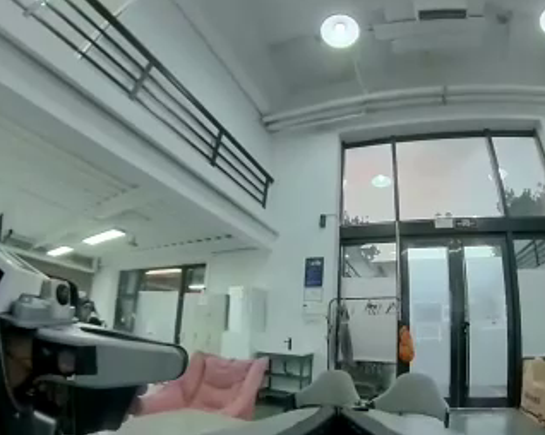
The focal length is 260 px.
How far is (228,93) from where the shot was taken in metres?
4.177

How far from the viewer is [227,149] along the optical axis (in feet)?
12.526

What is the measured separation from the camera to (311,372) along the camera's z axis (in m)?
3.146

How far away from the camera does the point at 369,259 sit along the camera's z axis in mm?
3628

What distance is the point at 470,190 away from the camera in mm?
3328

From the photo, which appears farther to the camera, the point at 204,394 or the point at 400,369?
the point at 400,369

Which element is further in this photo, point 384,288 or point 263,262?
point 263,262

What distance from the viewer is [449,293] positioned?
2.900 meters

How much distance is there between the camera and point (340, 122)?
4.621 meters

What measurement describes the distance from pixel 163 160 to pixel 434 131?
4.126 metres

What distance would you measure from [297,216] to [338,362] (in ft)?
7.741

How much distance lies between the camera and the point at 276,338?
3.591 meters

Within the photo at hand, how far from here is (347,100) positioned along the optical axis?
4.200 m

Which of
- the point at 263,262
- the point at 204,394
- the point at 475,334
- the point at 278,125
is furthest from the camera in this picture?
the point at 278,125

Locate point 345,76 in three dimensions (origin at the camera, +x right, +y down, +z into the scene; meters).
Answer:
(1.225, -2.692, 4.614)

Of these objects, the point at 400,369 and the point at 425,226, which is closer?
the point at 400,369

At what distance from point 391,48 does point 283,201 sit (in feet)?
9.779

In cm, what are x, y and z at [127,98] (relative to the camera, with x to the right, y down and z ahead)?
(-139.9, -115.9, 243.5)

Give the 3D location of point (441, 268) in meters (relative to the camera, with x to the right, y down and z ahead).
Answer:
(2.364, 0.643, 3.093)

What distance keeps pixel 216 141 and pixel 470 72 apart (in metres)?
4.383

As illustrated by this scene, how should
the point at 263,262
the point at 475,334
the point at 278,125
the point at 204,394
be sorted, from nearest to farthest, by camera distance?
the point at 204,394
the point at 475,334
the point at 263,262
the point at 278,125

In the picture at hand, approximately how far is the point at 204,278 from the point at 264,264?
1.287 m

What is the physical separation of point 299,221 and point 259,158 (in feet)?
4.369
